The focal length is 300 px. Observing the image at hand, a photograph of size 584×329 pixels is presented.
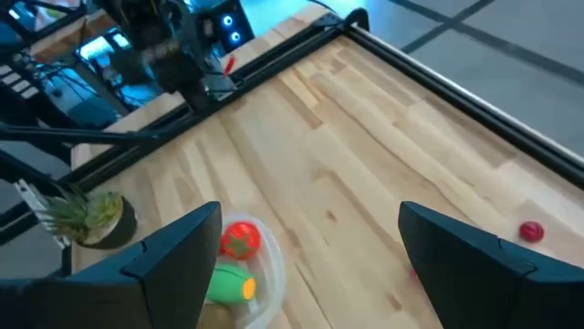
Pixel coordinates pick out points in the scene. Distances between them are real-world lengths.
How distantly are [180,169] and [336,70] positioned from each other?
0.38 meters

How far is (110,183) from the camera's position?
632 millimetres

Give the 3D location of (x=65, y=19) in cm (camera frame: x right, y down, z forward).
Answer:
(-102.4, -64.9, 133.5)

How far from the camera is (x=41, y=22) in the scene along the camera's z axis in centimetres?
135.1

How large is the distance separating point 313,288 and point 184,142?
0.41 m

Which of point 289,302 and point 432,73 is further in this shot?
point 432,73

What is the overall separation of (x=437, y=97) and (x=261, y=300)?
0.44 m

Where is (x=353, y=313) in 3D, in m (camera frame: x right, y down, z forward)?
(0.078, 0.188, 0.370)

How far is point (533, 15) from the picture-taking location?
5.799 feet

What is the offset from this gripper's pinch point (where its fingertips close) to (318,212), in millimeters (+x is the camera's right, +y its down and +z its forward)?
(31, 58, 351)

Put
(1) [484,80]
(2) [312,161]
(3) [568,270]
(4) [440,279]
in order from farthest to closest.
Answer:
(1) [484,80] → (2) [312,161] → (4) [440,279] → (3) [568,270]

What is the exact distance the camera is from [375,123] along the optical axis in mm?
524

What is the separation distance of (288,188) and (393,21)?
206.8 centimetres

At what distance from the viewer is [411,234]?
0.10 meters

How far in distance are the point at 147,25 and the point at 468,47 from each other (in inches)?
75.63

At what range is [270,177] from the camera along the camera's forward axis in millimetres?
524

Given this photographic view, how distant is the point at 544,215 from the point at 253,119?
495mm

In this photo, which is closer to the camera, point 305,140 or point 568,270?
point 568,270

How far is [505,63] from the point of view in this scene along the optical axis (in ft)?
5.34

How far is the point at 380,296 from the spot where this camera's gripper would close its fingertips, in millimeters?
319

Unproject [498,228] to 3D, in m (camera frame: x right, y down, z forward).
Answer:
(0.266, 0.083, 0.376)

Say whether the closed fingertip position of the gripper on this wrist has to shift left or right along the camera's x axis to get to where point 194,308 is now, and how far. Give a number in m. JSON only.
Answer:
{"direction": "left", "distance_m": 0.037}

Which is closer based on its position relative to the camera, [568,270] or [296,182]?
[568,270]

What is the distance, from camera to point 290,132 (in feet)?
1.87

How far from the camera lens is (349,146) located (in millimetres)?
513

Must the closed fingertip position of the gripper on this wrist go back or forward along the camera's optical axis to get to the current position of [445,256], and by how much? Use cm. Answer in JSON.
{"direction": "back", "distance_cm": 2.8}

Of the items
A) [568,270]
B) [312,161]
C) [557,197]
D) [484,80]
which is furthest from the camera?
[484,80]
